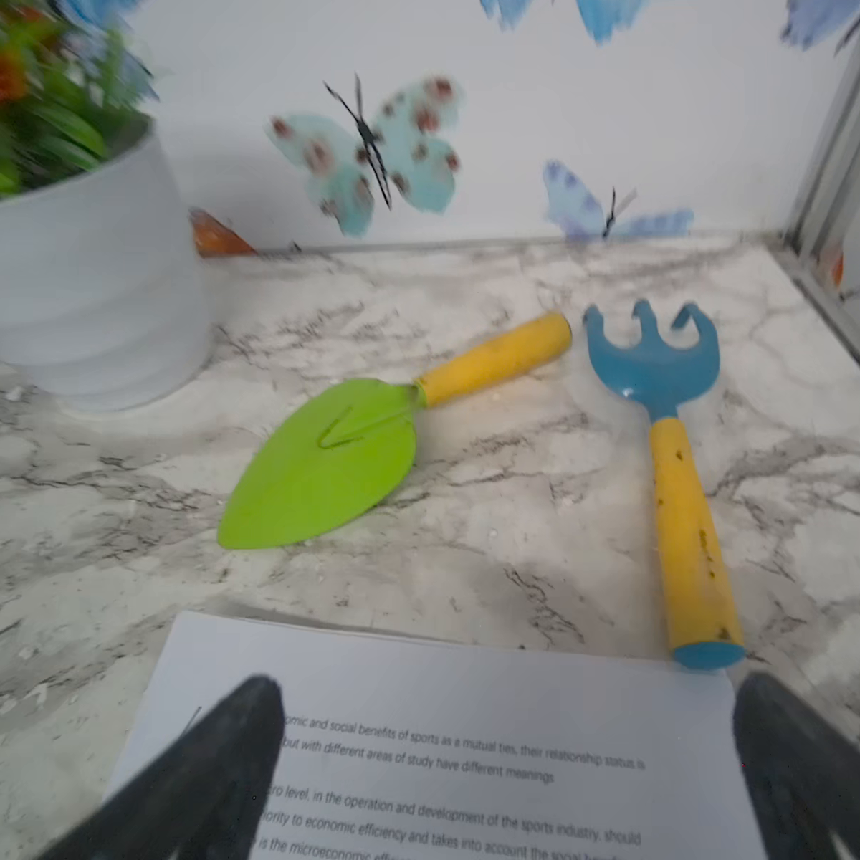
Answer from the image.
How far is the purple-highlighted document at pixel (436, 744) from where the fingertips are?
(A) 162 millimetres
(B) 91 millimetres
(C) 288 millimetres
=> (B)
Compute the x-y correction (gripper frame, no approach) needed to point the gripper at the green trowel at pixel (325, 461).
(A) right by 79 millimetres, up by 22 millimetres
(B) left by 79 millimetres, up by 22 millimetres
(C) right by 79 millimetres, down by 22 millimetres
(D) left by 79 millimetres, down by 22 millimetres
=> (D)
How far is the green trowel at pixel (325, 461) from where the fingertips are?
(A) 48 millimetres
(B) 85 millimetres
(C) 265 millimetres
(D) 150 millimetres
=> (D)
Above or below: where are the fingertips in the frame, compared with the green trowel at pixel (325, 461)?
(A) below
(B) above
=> (A)
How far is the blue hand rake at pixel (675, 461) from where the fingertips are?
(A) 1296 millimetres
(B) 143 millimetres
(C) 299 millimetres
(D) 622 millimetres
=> (B)
